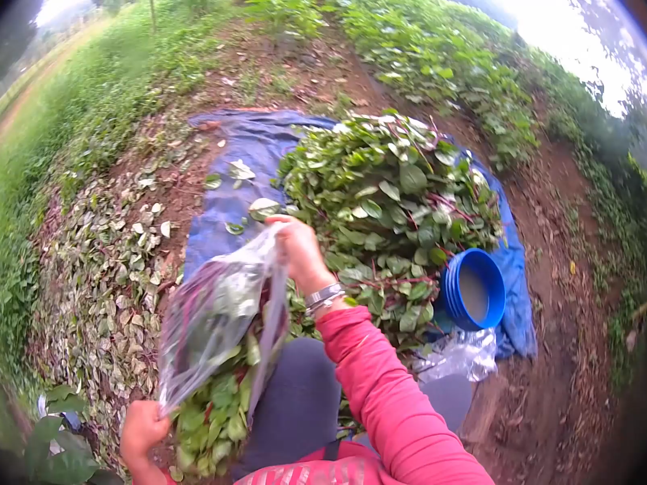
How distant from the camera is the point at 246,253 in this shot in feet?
1.300

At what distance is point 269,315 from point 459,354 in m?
0.861

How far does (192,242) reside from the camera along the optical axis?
0.886m

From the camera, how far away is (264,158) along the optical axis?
3.585 ft

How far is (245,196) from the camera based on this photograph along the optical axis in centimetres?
95.3

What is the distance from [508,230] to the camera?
1.451m

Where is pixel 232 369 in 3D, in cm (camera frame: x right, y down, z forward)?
(-14.4, 20.1, 33.8)

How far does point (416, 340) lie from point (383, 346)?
531 millimetres

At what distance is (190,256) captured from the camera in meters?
0.863

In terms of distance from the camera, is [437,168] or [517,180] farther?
[517,180]

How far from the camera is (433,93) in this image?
160.0 cm

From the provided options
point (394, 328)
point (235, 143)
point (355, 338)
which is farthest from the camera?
point (235, 143)

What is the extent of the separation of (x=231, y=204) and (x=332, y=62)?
180.7 cm

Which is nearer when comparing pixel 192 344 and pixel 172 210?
pixel 192 344

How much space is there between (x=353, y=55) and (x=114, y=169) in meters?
2.477

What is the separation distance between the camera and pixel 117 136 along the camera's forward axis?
3.948 feet

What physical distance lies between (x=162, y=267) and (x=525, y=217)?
2474mm

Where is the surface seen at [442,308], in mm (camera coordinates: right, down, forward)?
(419, 227, 779)

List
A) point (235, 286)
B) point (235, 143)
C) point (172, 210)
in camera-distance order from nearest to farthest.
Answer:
point (235, 286)
point (172, 210)
point (235, 143)

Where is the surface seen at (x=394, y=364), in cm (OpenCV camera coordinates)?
(9.6, 16.1, 29.2)

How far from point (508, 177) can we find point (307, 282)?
2254 millimetres

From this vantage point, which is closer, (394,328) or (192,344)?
(192,344)

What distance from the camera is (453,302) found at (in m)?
0.733
